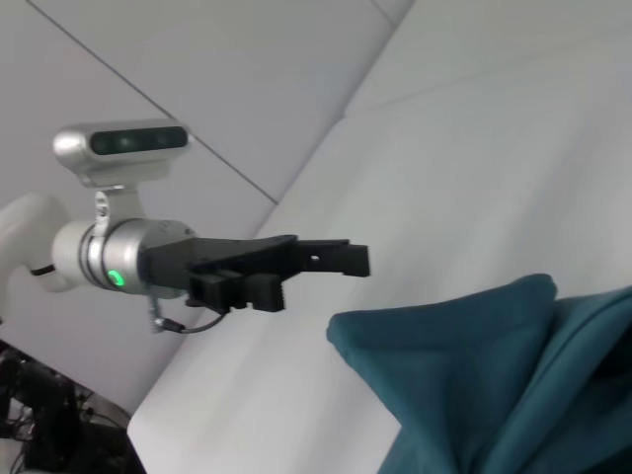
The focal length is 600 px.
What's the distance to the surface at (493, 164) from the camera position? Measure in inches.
about 21.6 in
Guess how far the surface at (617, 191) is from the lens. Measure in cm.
about 40.9 cm
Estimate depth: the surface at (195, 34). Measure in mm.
about 914 mm
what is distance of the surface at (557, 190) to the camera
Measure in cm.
about 45.7 cm
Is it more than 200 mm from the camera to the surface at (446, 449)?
yes
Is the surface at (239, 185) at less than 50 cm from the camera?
no
